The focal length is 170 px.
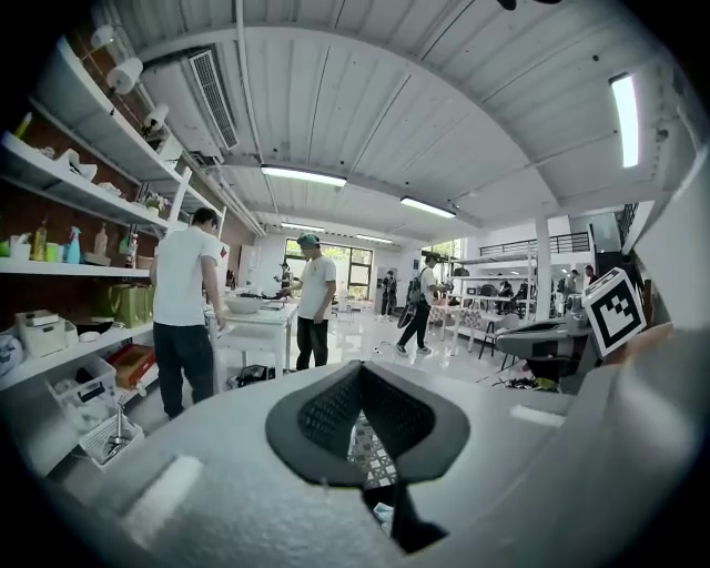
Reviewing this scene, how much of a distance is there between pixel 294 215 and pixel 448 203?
365.7 cm

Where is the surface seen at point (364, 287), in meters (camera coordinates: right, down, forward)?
(0.203, 0.256, 4.858)

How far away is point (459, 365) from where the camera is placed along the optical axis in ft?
6.915

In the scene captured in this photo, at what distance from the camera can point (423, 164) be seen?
2.119m

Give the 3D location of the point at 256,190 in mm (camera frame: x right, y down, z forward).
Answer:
(-2210, -1956, 3110)

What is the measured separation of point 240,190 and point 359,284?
389.6 cm

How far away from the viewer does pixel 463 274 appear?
375.1 cm

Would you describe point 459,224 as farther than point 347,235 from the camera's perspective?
No

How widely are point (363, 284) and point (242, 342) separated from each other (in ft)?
12.891

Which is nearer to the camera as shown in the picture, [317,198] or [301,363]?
[301,363]

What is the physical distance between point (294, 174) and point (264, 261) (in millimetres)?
3407

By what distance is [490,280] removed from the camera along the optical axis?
3.120 m

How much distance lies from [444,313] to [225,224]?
4.986 metres

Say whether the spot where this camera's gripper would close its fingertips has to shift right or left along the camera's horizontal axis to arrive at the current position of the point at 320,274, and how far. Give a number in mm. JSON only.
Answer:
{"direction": "left", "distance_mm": 356}

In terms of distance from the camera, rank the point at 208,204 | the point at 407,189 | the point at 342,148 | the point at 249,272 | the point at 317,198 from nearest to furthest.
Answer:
the point at 208,204 < the point at 342,148 < the point at 407,189 < the point at 317,198 < the point at 249,272

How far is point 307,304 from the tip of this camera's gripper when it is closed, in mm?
1527

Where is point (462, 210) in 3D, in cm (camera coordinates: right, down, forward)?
(233.5, -154.2, 324.2)

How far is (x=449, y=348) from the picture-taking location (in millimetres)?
2812

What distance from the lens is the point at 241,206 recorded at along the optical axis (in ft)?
9.848

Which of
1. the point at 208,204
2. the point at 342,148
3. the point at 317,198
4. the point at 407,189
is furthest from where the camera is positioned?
the point at 317,198

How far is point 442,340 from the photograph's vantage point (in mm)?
3321

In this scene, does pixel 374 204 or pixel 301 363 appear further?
pixel 374 204

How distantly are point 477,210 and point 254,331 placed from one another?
443.4 cm

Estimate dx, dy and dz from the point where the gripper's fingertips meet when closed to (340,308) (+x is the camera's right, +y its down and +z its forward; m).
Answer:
(-0.604, 0.968, 5.533)

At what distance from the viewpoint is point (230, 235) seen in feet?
11.195

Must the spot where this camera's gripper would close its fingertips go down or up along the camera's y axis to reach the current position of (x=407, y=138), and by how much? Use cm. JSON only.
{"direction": "up", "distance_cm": 181.4}

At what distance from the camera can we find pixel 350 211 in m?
4.049
